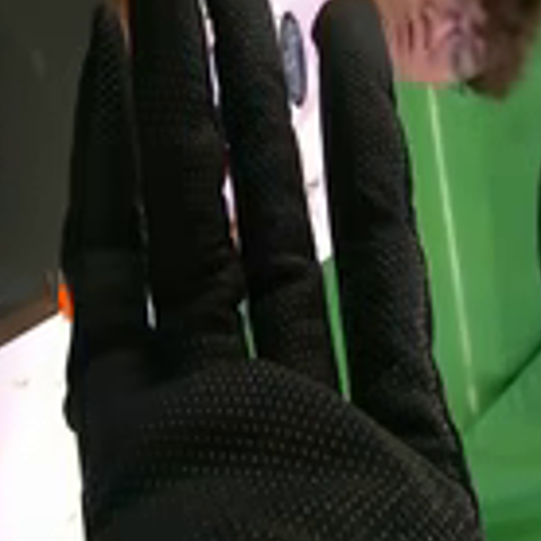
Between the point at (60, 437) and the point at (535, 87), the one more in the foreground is the point at (60, 437).
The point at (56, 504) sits 9.3 inches from the camera.
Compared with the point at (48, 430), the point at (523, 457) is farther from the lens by 42.5 inches.
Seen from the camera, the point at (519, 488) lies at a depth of 51.8 inches.
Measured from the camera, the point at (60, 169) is 10.8 inches away.
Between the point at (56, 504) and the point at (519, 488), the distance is 54.6 inches.
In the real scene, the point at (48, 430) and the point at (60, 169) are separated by 3.7 inches, point to point.
